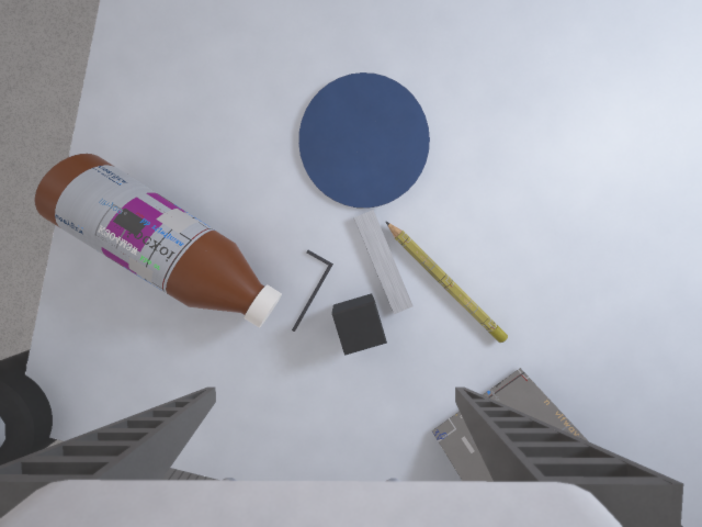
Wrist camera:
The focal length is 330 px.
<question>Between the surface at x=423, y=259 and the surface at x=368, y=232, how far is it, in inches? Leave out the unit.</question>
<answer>2.0</answer>
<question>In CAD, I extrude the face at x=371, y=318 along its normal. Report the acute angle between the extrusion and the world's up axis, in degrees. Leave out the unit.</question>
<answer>1</answer>
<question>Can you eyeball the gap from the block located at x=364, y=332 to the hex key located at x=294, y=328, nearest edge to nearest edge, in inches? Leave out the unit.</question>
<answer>0.7</answer>
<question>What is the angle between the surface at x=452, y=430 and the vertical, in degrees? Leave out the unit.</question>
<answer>43</answer>
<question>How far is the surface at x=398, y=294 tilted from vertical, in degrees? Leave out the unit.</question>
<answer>90</answer>
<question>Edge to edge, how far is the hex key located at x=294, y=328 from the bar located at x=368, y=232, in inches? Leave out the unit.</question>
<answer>1.2</answer>
